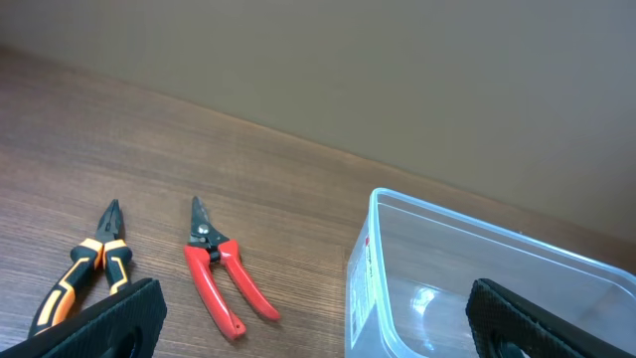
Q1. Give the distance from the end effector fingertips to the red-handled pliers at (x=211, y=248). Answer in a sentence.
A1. The red-handled pliers at (x=211, y=248) lies roughly 23.8 cm from the fingertips.

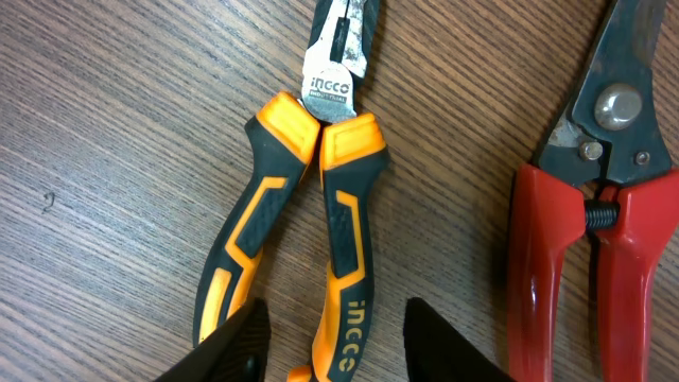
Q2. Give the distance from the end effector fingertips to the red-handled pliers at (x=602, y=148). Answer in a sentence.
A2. The red-handled pliers at (x=602, y=148) lies roughly 9.4 cm from the fingertips.

